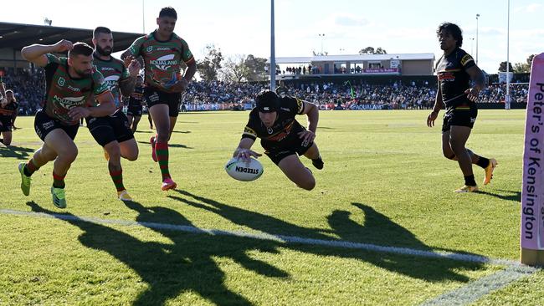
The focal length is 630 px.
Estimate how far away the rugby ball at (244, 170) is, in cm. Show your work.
Edges: (225, 169), (263, 168)
Physical size: about 40.1 cm
Apparent size = sqrt((263 - 225)^2 + (169 - 168)^2) = 38 px
Distance from the camera = focal length * physical size / apparent size = 630 * 40.1 / 38 = 664.8 cm
